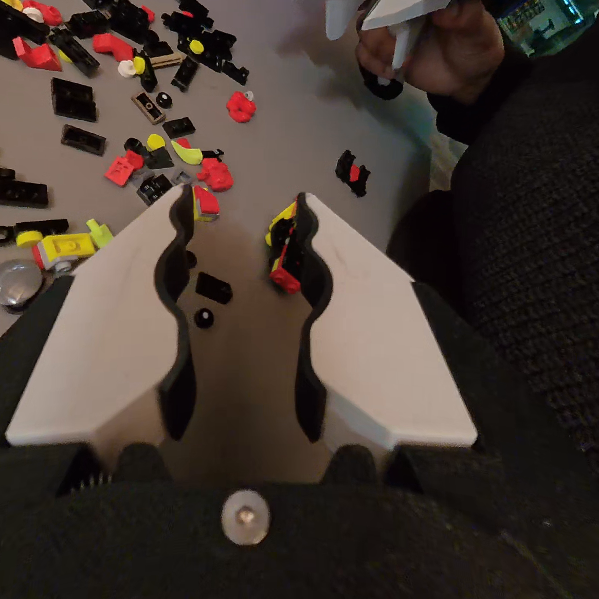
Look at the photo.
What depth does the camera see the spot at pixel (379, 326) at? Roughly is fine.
9 centimeters

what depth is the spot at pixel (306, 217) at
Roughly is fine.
12 centimeters

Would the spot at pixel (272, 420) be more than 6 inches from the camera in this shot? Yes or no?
Yes

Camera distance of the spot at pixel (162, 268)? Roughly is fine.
9 centimeters

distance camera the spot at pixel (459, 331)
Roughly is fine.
9 centimeters

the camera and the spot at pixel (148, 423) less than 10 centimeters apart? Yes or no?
Yes

